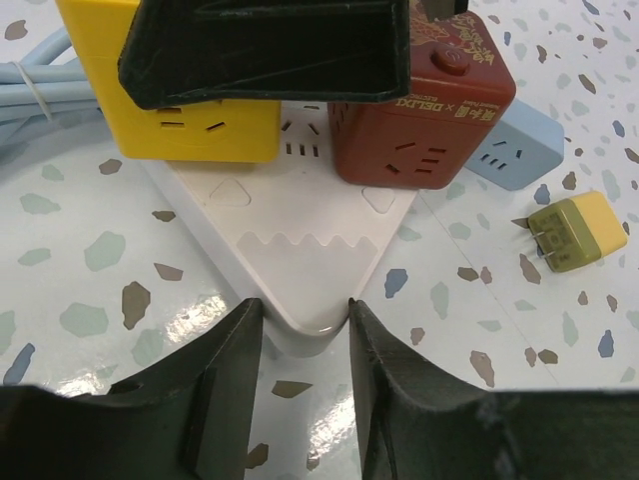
Q: Is it the spot at pixel (93, 79) or the spot at pixel (143, 317) that's farther from the camera?
A: the spot at pixel (143, 317)
Q: camera to the spot at pixel (548, 183) distance pls
No need to be exact. Don't use digits.
A: twenty-seven centimetres
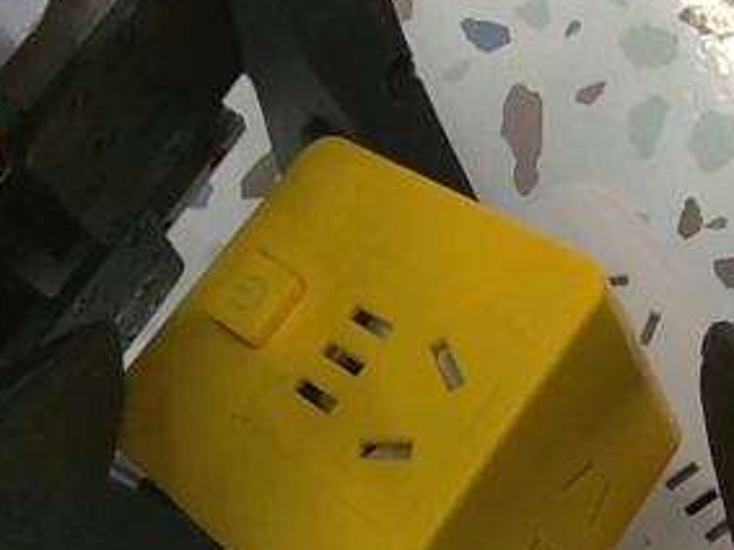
Q: camera to the spot at pixel (717, 89) distance pls
No need to be exact. Don't use digits.
A: twenty-five centimetres
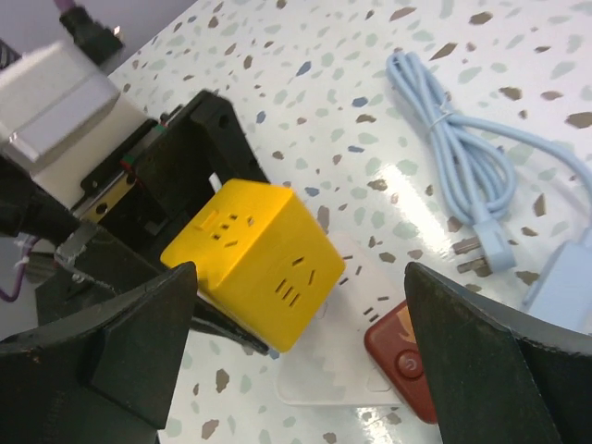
Q: camera to the spot at pixel (499, 344) distance pls
No need to be exact. Don't use digits.
A: eight centimetres
